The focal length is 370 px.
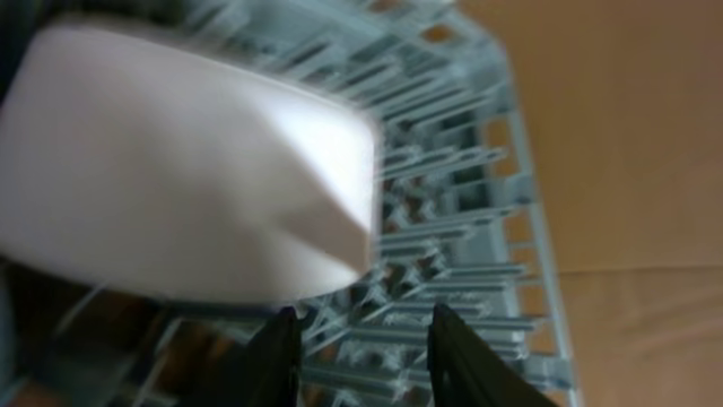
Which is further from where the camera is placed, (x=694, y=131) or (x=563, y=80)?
(x=563, y=80)

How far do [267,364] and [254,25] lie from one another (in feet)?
0.712

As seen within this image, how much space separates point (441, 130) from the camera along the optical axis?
407mm

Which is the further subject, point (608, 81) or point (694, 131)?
point (608, 81)

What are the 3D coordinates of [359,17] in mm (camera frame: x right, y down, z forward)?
(1, -126, 250)

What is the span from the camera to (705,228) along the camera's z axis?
38.4cm

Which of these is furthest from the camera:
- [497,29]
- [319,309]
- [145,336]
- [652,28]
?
[497,29]

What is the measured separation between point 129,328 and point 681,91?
52.7cm

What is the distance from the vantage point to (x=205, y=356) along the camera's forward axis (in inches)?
7.33

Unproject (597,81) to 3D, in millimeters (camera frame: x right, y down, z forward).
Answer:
(284, -142, 431)

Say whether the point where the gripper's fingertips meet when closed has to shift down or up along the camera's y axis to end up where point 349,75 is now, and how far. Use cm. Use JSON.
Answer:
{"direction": "up", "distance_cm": 14.0}

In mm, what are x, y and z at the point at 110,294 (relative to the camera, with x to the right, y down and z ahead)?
(-108, 40, 159)

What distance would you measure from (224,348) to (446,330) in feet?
0.506

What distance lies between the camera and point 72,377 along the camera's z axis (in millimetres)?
143

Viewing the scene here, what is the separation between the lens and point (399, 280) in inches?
12.13

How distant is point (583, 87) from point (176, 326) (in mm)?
489

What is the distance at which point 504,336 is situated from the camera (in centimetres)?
37.3

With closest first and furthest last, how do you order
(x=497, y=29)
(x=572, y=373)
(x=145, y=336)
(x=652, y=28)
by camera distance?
(x=145, y=336) < (x=572, y=373) < (x=652, y=28) < (x=497, y=29)

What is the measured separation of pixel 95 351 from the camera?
0.150 m

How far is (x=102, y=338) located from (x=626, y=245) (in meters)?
0.506

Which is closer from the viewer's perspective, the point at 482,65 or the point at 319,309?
the point at 319,309

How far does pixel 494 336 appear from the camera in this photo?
0.368 m

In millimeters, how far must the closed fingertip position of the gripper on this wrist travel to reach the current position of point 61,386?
128

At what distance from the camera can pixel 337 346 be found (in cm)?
25.2

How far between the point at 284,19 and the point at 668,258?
0.467 m

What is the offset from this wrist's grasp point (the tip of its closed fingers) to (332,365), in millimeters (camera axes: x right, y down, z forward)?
(-17, 75, 150)

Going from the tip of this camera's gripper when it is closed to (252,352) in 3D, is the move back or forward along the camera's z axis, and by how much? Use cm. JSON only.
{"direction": "back", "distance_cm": 2.6}
